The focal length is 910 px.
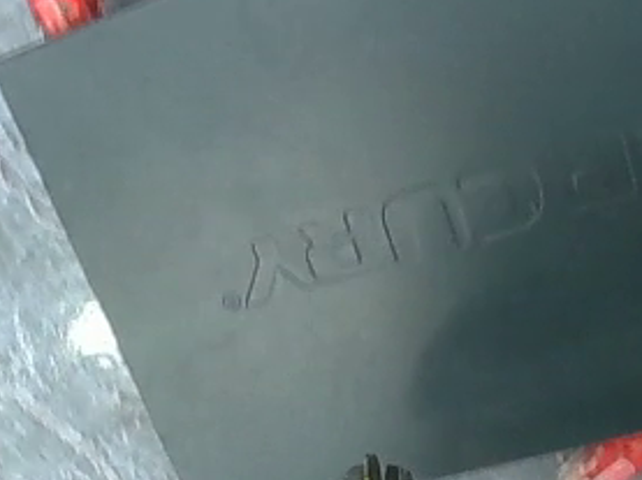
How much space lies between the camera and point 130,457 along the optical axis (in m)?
0.216

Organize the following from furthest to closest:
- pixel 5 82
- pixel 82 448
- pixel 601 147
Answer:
pixel 82 448
pixel 5 82
pixel 601 147

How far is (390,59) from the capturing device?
15.4cm

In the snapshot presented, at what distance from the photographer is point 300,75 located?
0.158 meters

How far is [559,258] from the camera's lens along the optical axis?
156 millimetres

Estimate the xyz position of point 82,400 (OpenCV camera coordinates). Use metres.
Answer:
(-0.056, 0.038, 0.214)

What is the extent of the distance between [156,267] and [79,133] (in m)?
0.027

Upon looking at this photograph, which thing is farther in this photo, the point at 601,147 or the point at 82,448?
the point at 82,448

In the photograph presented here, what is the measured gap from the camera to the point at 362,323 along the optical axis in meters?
0.167

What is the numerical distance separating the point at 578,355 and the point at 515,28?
0.188ft

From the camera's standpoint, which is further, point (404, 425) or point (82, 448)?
point (82, 448)

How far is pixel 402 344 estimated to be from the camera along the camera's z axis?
0.166m

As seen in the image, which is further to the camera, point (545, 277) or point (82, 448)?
point (82, 448)

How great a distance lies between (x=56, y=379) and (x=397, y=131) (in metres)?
0.107

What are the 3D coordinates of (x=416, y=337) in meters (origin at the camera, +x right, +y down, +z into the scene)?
(0.018, 0.018, 0.165)

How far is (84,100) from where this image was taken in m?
0.167

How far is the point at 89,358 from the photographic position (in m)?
0.211

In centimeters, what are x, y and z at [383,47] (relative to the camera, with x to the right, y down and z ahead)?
(1.1, -3.1, 15.4)

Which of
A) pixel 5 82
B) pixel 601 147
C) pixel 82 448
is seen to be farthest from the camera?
pixel 82 448

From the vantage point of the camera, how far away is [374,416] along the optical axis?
171 millimetres

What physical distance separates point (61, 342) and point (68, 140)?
2.34 inches

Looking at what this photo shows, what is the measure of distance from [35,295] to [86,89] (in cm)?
6.2
